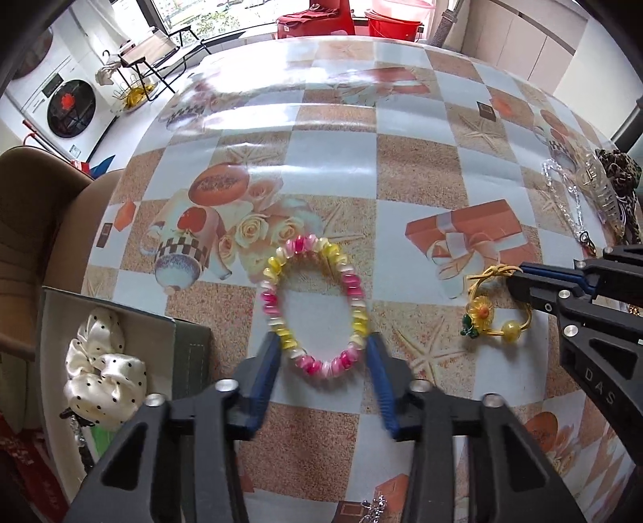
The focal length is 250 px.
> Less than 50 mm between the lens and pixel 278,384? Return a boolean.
false
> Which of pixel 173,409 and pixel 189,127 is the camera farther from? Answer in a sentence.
That's pixel 189,127.
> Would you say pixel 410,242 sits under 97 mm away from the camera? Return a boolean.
false
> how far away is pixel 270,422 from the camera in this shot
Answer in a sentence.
Pixel 270,422 sits about 119 mm away.
